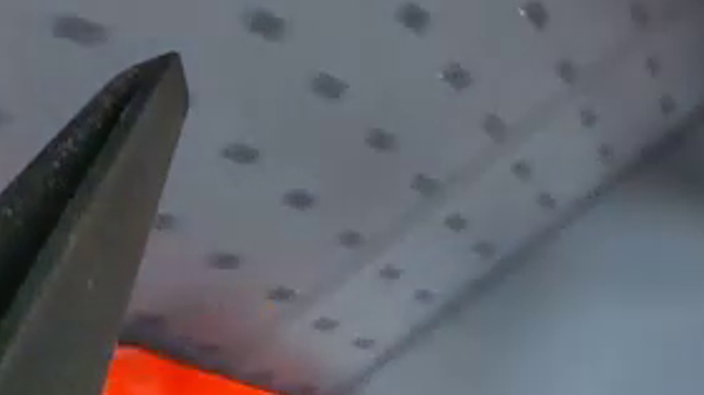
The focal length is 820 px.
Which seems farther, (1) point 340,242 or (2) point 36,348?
(1) point 340,242

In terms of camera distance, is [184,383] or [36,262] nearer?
[36,262]

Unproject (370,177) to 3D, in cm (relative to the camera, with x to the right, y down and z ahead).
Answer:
(0.5, -0.5, 21.0)

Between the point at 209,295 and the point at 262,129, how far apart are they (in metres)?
0.053

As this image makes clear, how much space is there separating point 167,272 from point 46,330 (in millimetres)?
116

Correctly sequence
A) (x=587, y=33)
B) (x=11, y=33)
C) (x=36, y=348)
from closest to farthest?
(x=36, y=348), (x=11, y=33), (x=587, y=33)

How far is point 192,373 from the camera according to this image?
225mm

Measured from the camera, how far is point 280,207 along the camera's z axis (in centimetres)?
20.3

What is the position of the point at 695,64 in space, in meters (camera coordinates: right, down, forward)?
(0.102, -0.040, 0.237)

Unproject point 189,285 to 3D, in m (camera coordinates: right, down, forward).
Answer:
(-0.039, 0.021, 0.209)

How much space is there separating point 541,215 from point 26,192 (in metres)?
0.187

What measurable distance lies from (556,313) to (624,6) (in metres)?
0.103

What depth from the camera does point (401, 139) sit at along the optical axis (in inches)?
8.05

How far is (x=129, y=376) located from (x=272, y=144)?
0.213 ft

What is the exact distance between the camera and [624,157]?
0.255 metres

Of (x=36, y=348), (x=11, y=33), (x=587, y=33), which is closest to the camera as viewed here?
(x=36, y=348)

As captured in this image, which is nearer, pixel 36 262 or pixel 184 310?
pixel 36 262

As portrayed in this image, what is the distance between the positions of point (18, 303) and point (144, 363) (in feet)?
0.430

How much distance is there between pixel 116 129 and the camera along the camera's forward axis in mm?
108

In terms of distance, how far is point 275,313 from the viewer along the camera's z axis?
23.3cm

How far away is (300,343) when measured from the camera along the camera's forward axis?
0.248 m

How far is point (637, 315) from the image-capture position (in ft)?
0.817

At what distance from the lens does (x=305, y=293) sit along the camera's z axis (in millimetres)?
232
